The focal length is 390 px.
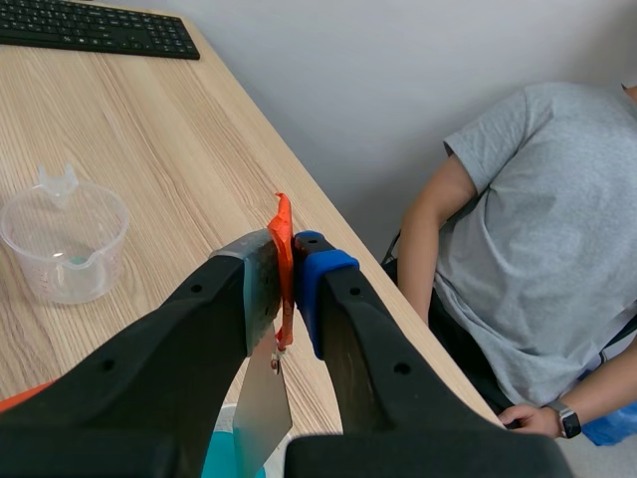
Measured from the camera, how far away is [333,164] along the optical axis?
1.007m

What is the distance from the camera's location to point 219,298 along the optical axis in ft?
0.286

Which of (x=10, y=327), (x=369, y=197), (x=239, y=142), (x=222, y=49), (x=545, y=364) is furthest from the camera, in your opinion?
(x=369, y=197)

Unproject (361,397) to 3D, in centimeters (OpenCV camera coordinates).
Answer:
(0.7, 2.9, 7.0)

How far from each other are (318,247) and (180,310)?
4.6 centimetres

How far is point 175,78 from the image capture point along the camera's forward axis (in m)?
0.647

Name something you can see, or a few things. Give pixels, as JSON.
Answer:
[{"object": "orange tag", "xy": [281, 222]}]

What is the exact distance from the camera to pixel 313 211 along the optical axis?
1.909 ft

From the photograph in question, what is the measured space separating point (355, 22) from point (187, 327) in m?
0.820

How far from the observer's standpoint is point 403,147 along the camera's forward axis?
95.1 centimetres

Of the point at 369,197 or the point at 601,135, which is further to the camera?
the point at 369,197

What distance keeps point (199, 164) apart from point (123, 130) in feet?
0.358

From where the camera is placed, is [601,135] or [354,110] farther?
[354,110]

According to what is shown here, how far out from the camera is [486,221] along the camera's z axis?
29.42 inches

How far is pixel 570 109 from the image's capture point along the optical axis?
68.6cm

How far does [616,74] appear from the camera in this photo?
0.783 m

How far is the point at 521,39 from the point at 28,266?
870mm

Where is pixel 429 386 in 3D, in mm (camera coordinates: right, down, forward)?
(17, 24, 63)
